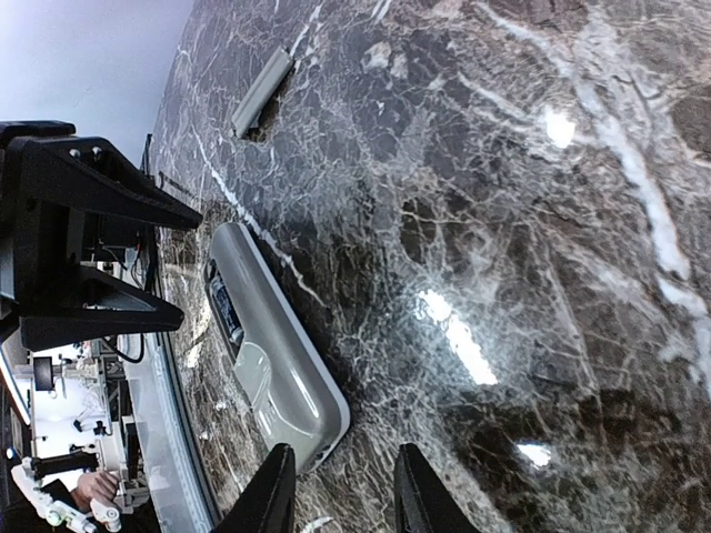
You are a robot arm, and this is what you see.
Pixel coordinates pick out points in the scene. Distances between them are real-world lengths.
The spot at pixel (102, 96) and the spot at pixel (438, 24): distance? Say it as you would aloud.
sixty-three centimetres

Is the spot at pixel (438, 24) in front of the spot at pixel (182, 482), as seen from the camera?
yes

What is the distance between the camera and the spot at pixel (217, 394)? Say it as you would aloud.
twenty-five centimetres

